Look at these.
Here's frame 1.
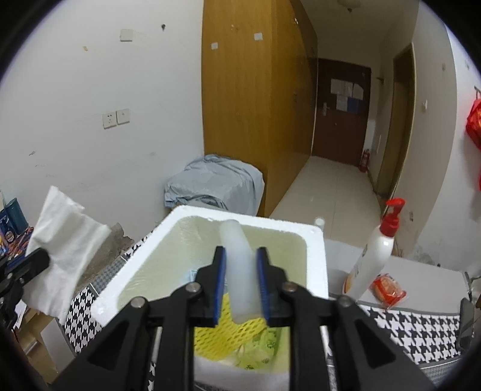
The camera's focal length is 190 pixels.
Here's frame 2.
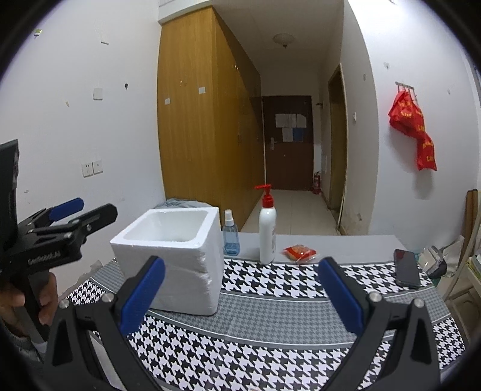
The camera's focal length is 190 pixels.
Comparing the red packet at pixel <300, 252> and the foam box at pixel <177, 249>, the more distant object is the red packet.
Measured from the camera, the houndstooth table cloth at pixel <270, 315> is 30 cm away.
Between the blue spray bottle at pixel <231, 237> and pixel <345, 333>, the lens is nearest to pixel <345, 333>.
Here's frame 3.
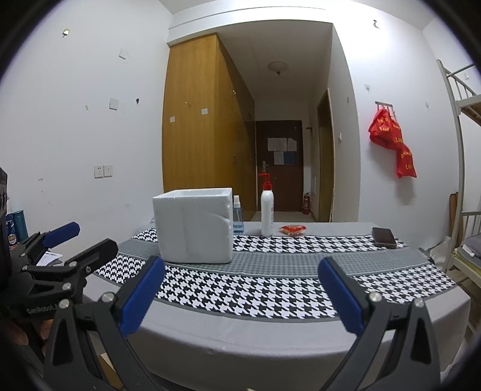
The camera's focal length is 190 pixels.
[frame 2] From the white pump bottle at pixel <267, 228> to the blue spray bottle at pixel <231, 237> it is 12 cm.
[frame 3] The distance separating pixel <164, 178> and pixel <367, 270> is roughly 185 cm.
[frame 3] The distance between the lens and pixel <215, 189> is 54 cm.
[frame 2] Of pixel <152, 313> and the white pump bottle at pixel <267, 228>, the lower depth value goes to pixel <152, 313>.
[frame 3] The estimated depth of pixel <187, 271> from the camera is 38 cm.
